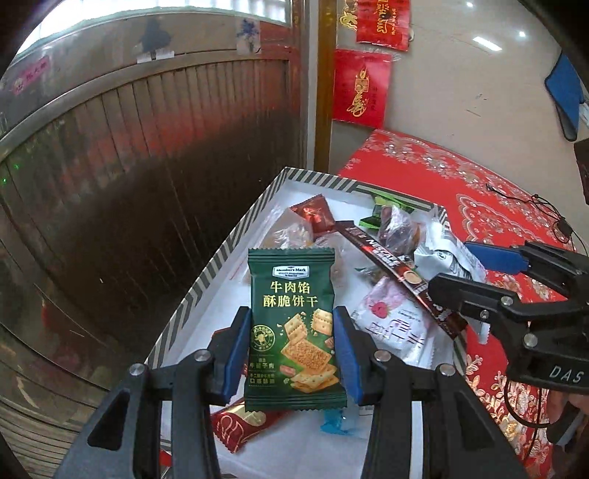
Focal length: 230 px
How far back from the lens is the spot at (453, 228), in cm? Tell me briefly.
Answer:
Roughly 27 cm from the viewpoint.
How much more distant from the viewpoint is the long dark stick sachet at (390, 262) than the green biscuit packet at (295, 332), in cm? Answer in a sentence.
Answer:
That's about 5 cm.
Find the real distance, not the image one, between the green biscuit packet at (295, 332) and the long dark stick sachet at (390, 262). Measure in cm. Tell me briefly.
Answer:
Approximately 10 cm.
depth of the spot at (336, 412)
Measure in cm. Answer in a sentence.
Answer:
I'd say 11 cm.
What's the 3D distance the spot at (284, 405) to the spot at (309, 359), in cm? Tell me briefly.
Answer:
Just about 3 cm.
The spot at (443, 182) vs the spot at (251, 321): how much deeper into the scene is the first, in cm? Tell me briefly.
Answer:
Roughly 25 cm.
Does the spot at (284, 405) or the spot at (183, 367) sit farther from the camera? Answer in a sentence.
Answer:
The spot at (284, 405) is deeper.
